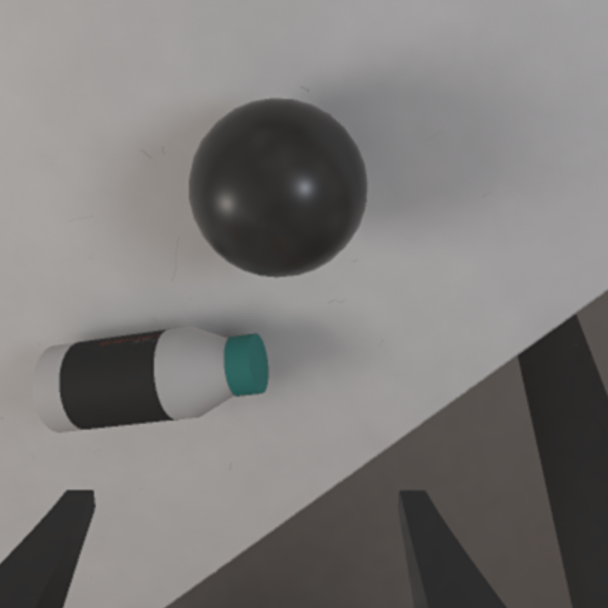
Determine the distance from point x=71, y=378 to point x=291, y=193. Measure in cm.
16.7
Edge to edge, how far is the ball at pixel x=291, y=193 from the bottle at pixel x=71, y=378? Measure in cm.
5.0
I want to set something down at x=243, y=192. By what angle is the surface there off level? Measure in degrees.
22
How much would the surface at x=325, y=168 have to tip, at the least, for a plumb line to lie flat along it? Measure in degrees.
39
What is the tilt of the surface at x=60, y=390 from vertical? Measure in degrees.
60
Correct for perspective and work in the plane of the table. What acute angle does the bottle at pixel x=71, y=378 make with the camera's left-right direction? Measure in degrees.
14
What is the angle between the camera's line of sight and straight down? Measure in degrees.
31
